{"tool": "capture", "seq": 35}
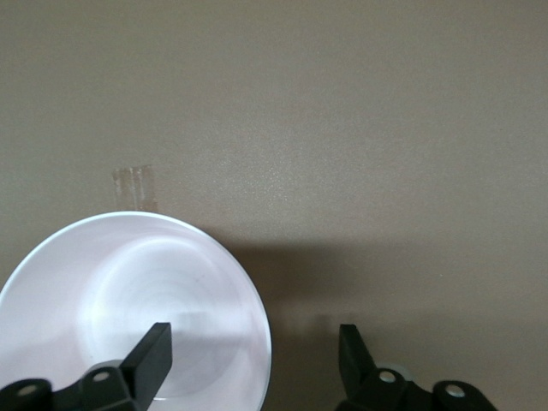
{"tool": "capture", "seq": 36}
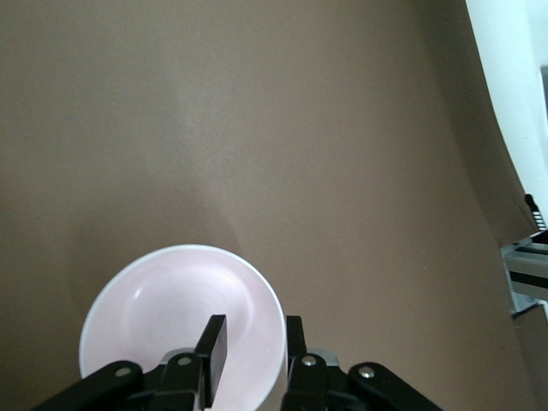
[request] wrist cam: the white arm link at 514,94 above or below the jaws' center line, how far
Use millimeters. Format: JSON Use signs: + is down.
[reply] {"down_mm": -163}
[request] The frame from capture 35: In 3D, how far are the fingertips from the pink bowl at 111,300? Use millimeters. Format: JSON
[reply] {"answer_mm": 83}
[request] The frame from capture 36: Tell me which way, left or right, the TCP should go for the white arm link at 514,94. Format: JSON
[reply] {"answer": "right"}
